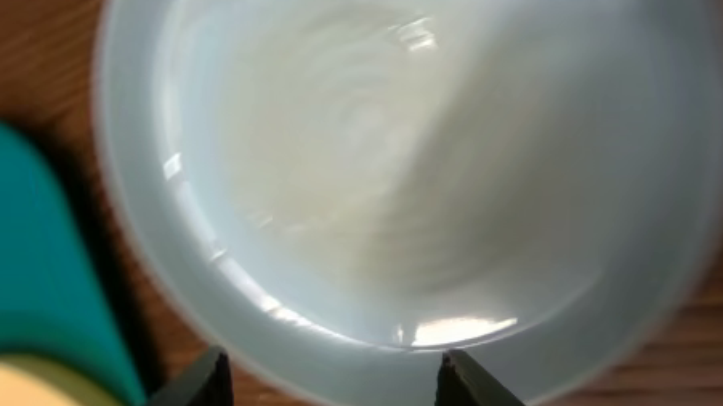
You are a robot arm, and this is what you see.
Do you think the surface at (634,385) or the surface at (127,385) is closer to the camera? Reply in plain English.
Between the surface at (127,385) and the surface at (634,385), the nearer to the camera turns out to be the surface at (634,385).
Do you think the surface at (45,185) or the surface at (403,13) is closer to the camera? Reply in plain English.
Between the surface at (403,13) and the surface at (45,185), the nearer to the camera turns out to be the surface at (403,13).
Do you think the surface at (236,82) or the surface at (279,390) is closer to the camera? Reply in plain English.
Between the surface at (279,390) and the surface at (236,82), the nearer to the camera turns out to be the surface at (236,82).
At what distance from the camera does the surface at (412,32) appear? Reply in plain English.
The distance from the camera to the surface at (412,32) is 6.4 inches.
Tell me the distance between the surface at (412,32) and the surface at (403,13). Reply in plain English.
distance from the surface at (412,32) to the surface at (403,13) is roughly 0.3 inches
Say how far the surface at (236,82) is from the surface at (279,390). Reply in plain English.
In the real scene, the surface at (236,82) and the surface at (279,390) are separated by 5.1 inches, point to point.
